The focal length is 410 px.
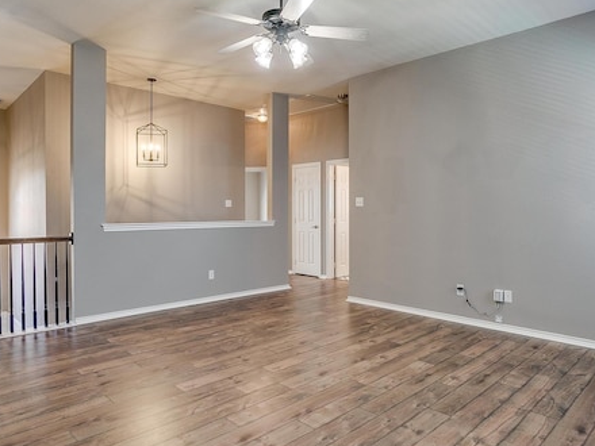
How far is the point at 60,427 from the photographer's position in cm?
237

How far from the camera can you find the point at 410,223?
4.88 m

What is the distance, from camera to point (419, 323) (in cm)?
445

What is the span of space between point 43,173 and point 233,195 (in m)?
2.97

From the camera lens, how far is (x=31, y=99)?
5822 mm

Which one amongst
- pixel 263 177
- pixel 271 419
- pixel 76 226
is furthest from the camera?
pixel 263 177

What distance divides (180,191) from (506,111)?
191 inches

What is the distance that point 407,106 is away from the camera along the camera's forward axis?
15.9 feet

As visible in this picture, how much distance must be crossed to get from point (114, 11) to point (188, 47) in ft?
2.97

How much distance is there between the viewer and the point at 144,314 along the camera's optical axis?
4.83 m

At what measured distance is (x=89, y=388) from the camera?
2.88 meters

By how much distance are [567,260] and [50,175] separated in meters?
5.96

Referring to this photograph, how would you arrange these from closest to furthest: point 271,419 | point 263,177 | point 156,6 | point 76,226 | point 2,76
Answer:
point 271,419
point 156,6
point 76,226
point 2,76
point 263,177

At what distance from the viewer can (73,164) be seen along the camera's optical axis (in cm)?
435

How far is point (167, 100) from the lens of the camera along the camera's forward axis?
641 cm

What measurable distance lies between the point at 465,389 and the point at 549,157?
2.39m

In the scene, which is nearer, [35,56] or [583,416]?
[583,416]

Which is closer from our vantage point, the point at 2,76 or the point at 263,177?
the point at 2,76

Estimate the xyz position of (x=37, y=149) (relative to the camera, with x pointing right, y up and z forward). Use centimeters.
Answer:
(-355, 101, 561)

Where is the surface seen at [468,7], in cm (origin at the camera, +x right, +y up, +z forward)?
(148, 187, 345)

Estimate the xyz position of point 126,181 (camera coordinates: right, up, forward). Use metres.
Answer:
(-2.54, 0.62, 6.10)

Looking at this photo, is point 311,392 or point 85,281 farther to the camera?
point 85,281

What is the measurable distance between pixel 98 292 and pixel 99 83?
7.53 ft
